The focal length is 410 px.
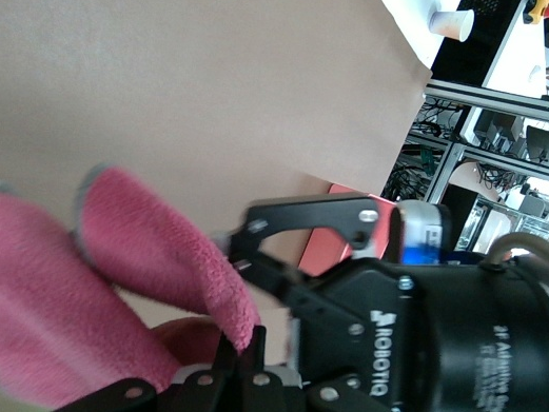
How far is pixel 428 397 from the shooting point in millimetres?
173

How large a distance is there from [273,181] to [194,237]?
0.610 m

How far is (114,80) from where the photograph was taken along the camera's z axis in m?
0.477

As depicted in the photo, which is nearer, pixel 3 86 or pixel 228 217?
pixel 3 86

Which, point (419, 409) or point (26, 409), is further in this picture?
point (26, 409)

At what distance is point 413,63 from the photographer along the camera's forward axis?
99.8cm

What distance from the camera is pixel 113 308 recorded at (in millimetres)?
166

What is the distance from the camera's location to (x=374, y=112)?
94.4cm

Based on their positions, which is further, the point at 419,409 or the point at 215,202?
the point at 215,202

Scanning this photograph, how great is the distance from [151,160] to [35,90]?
171mm

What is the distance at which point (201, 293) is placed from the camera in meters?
0.153

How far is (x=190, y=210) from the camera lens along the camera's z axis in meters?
0.635

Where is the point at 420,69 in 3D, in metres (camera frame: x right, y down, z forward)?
(0.370, -0.346, 1.037)

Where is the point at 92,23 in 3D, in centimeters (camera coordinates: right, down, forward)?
(-19.6, -19.6, 43.5)

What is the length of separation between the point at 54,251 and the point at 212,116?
0.453 m

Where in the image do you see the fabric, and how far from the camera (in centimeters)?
(23, 290), 15.8 centimeters

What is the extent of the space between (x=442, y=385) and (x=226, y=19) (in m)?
0.524

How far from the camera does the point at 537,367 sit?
170mm
